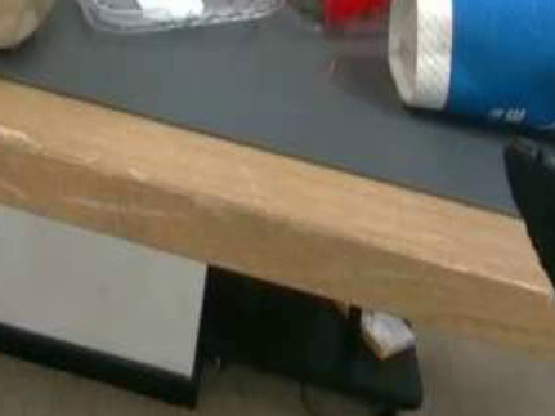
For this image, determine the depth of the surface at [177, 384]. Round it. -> 43 inches
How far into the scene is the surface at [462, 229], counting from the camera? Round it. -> 9 inches
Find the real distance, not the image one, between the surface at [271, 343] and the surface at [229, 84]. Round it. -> 37 inches
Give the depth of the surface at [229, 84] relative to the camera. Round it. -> 11 inches
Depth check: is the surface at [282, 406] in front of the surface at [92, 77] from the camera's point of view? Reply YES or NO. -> NO
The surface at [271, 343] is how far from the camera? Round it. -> 46 inches
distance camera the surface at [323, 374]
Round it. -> 46 inches
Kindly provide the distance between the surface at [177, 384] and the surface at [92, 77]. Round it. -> 36 inches
